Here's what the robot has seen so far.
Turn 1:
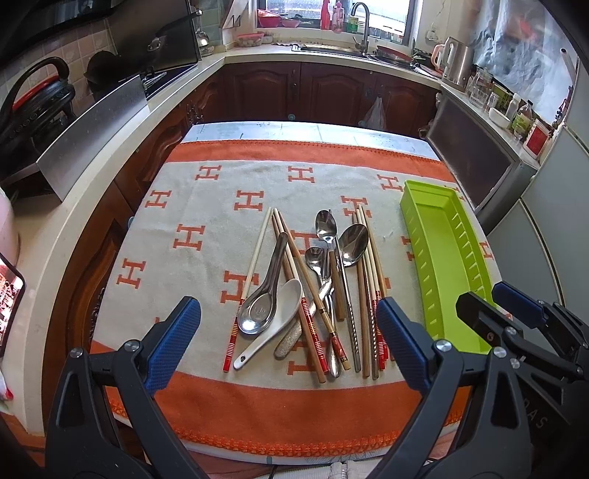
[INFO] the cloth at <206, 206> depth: 35.5 centimeters
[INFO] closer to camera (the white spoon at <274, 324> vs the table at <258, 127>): the white spoon
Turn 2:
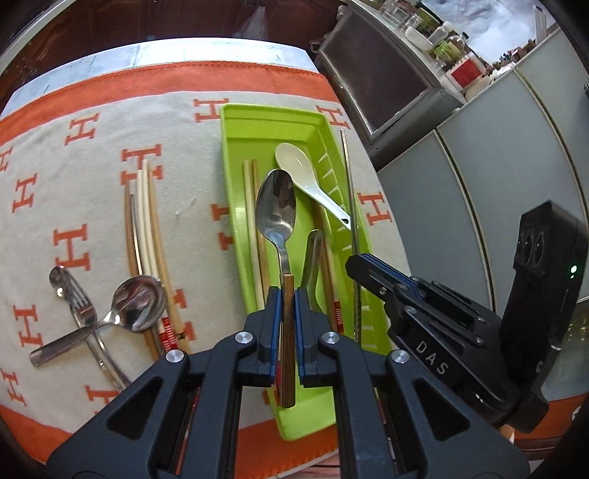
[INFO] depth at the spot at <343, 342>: 7.5 centimeters
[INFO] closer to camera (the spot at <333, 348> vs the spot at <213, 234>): the spot at <333, 348>
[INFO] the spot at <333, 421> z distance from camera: 13.5 centimeters
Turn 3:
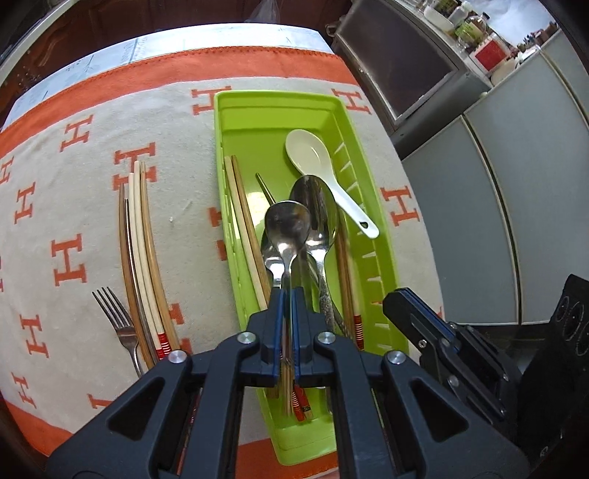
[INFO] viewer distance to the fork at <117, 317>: 13.7 centimeters
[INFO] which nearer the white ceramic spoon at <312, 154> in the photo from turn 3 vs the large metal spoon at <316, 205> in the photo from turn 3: the large metal spoon
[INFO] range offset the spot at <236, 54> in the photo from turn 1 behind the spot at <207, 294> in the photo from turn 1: 52.5 centimeters
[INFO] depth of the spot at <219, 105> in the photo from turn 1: 88.1 centimeters
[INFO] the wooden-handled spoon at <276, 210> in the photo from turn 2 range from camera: 14.9 centimeters
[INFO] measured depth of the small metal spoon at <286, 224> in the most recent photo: 14.6 centimeters
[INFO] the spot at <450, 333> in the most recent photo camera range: 9.7 centimeters
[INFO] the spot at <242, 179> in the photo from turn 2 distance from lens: 21.8 centimeters
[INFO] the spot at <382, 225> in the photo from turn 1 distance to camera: 34.1 centimeters
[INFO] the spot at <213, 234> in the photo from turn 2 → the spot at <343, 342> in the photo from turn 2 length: 15.4 centimeters
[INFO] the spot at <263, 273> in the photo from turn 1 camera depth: 28.9 centimeters
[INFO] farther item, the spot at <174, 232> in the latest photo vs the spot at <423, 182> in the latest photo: the spot at <423, 182> in the latest photo
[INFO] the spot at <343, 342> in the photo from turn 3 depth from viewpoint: 7.6 centimeters
